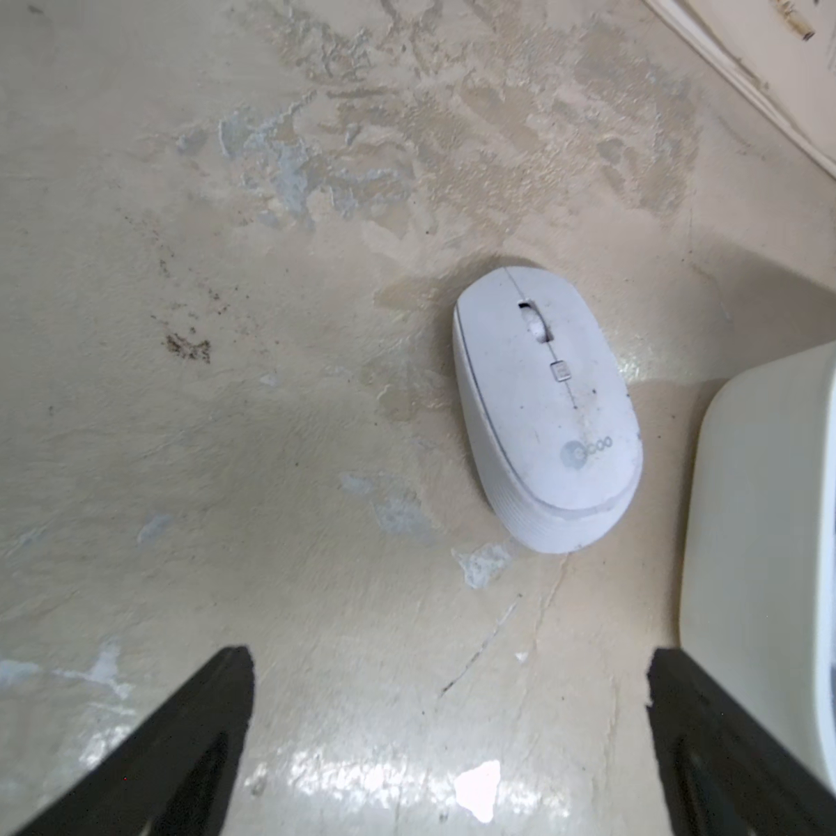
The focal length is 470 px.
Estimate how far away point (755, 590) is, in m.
0.150
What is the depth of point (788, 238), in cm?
24.2
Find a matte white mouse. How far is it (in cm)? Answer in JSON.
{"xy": [543, 412], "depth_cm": 15.2}
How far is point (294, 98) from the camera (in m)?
0.168
